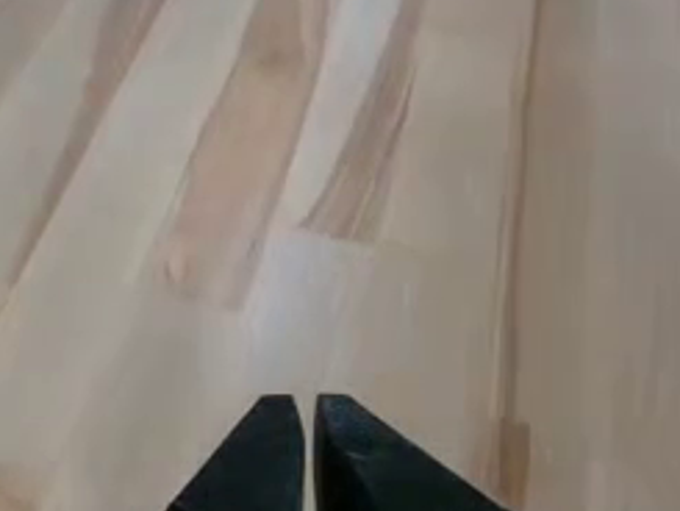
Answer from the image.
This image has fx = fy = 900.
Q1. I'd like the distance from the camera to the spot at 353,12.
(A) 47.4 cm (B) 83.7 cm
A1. (A)

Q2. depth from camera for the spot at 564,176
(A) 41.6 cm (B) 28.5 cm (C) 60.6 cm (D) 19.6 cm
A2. (A)

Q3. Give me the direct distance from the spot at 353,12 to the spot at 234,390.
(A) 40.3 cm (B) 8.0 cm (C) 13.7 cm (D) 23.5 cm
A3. (D)

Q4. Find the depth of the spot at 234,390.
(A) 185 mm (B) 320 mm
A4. (B)

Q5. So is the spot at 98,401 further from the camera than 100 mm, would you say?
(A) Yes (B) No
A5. (A)

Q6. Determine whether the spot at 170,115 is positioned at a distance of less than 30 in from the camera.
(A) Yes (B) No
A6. (A)

